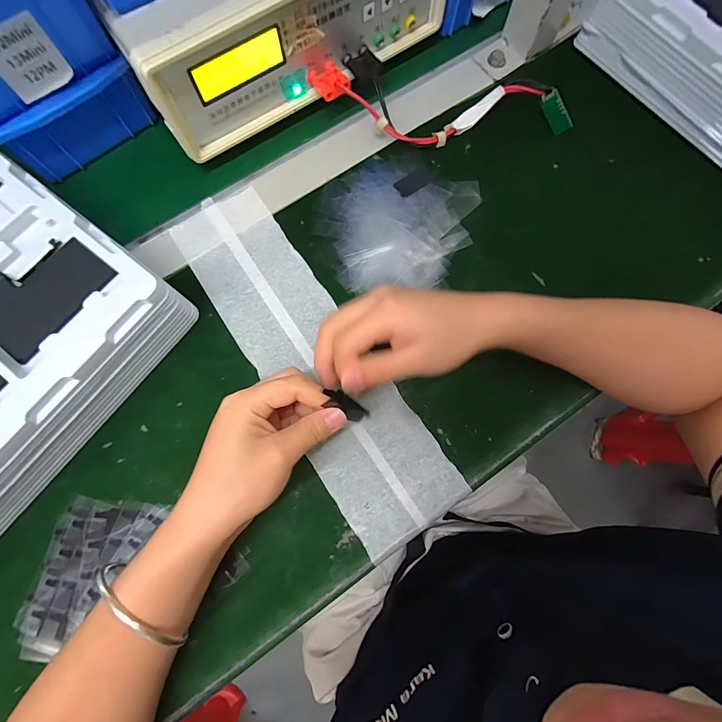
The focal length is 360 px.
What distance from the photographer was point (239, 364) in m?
0.301

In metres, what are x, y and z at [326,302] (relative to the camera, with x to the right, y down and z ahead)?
(-0.030, -0.051, 0.314)

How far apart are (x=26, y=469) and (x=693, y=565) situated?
430 mm

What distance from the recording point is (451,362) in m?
0.229

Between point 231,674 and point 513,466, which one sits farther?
point 513,466

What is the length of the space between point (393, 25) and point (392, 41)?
0.47 inches

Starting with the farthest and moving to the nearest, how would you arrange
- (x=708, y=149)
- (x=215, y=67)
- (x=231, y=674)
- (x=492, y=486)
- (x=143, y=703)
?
(x=492, y=486)
(x=708, y=149)
(x=215, y=67)
(x=231, y=674)
(x=143, y=703)

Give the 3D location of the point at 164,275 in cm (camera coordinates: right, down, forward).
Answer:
(-17.4, -7.6, 31.6)

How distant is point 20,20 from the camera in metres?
0.247

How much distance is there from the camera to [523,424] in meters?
0.289

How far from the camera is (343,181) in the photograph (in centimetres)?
33.8

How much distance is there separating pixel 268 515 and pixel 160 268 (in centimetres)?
23.2

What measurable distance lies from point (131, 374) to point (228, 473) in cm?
14.5

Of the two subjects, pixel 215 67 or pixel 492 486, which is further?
pixel 492 486

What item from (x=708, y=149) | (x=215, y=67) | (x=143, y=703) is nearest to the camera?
(x=143, y=703)

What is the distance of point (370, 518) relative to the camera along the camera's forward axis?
0.899 ft

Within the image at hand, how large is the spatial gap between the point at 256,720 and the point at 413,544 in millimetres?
836

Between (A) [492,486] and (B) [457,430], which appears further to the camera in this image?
(A) [492,486]

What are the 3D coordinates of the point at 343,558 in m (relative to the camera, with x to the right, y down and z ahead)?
(-0.013, 0.148, 0.267)

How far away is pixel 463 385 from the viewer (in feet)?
0.976

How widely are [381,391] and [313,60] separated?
301 mm

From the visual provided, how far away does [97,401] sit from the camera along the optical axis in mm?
269

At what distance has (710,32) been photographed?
29.4 cm
